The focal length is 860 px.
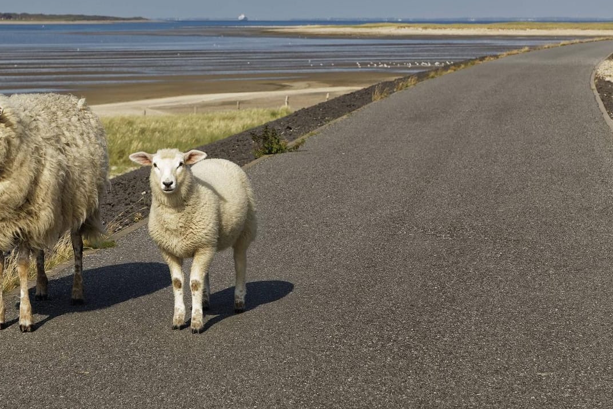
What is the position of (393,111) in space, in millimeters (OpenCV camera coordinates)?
(2534, -2701, 25081)

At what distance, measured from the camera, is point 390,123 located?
2257 centimetres

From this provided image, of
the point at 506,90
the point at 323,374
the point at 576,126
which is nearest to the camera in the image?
the point at 323,374

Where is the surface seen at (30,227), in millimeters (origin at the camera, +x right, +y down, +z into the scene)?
(-2535, 215, 7754)

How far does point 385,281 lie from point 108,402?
388cm

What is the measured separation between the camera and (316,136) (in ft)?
67.5

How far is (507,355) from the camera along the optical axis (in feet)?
23.4

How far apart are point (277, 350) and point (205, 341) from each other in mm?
687

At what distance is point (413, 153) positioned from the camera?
17.9m

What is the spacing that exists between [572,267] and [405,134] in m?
11.0

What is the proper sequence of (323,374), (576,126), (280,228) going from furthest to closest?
(576,126) → (280,228) → (323,374)

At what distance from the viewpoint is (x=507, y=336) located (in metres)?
7.57

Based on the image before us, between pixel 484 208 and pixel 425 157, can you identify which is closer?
pixel 484 208

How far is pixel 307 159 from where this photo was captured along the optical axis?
682 inches

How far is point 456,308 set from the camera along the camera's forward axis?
8315 millimetres

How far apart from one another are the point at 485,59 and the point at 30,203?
46.6 m

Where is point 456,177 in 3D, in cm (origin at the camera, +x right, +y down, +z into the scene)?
(265, -49, 1528)

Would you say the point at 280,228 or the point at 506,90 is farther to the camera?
the point at 506,90

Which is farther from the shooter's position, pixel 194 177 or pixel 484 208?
pixel 484 208

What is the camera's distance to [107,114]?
3438 cm

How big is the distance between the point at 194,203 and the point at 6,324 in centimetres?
219

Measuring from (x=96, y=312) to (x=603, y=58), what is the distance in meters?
46.5

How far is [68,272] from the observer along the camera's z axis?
9.79m
